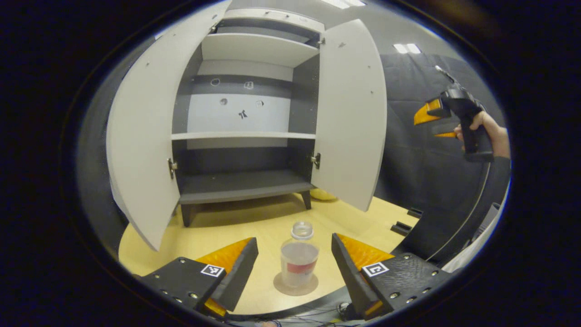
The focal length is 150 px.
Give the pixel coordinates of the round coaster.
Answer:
(296, 286)

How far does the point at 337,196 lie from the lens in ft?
1.345

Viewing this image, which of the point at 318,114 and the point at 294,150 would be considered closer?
the point at 318,114

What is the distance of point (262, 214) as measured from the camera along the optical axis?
1.525 feet

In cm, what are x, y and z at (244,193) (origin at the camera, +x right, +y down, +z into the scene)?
(-13.7, 9.3, 41.8)

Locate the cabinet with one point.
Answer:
[244, 136]

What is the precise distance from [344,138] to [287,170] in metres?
0.356

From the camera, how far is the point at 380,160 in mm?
292

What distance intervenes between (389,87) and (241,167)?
1.247 m

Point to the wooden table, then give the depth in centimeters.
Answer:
(253,223), 41.1 centimeters

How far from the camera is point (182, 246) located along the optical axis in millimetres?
243

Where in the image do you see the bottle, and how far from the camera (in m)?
(298, 261), 0.148 m

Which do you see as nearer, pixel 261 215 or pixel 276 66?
pixel 261 215

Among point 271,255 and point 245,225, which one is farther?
point 245,225

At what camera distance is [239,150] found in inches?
25.46

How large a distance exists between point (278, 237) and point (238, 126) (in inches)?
22.36

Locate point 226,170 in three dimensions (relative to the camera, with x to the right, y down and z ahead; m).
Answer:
(-0.303, 0.022, 0.646)

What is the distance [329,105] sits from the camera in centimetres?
43.3

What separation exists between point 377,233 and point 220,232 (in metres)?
0.482

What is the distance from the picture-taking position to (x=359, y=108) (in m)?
0.327

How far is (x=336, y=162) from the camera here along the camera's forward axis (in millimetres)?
418
